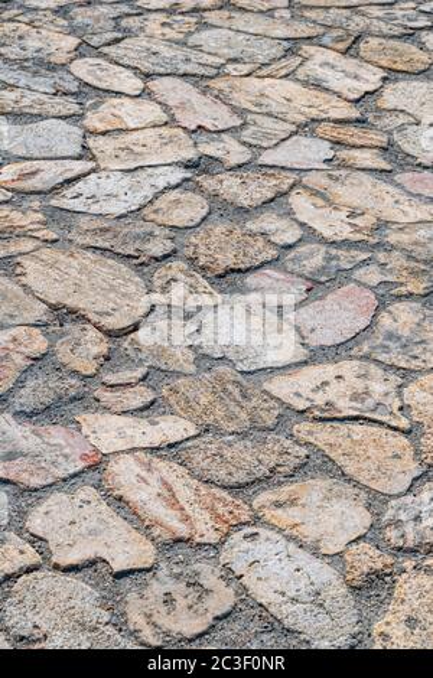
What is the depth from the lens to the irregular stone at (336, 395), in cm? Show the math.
Edge pixels: (264, 382), (402, 402)
Real size across the line of sight ≈ 37.5 cm
Size in the image = √((402 − 264)² + (402 − 382)²) = 139 px
Focal length ≈ 1330 px
Distance from the camera = focal length × real size ÷ size in the image = 1330 × 37.5 ÷ 139 = 358.8 cm
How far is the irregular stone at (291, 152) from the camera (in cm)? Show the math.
Edge pixels: (265, 151), (331, 160)
Real size across the line of sight ≈ 24.0 cm
Size in the image = √((331 − 265)² + (160 − 151)²) = 67 px
Distance from the camera = focal length × real size ÷ size in the image = 1330 × 24.0 ÷ 67 = 476.4 cm
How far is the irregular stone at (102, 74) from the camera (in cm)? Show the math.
Edge pixels: (71, 63), (142, 91)
Real size across the line of sight ≈ 30.2 cm
Size in the image = √((142 − 71)² + (91 − 63)²) = 76 px
Distance from the camera = focal length × real size ÷ size in the image = 1330 × 30.2 ÷ 76 = 528.5 cm
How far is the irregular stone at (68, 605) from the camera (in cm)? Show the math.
Edge pixels: (3, 606), (134, 645)
Real size across the line of sight ≈ 28.8 cm
Size in the image = √((134 − 3)² + (645 − 606)²) = 137 px
Distance from the camera = focal length × real size ÷ size in the image = 1330 × 28.8 ÷ 137 = 279.6 cm
